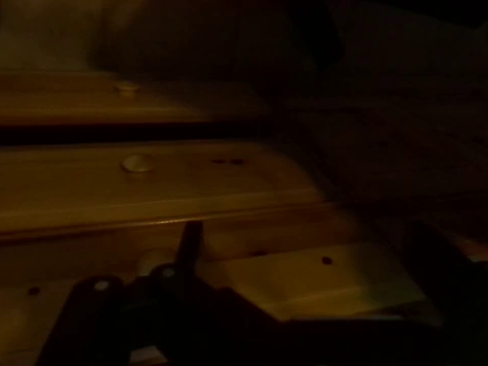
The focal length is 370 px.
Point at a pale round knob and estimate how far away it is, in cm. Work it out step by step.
Location: (139, 163)
Edge pixels: (121, 163), (154, 163)
Size in the image = 154 - 121 = 33 px
Actual size ~ 4.7 cm
Distance = focal length * actual size / size in the image = 370 * 4.7 / 33 = 52.7 cm
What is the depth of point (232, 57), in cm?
92.1
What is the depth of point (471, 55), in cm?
110.8
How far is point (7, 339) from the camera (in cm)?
28.8
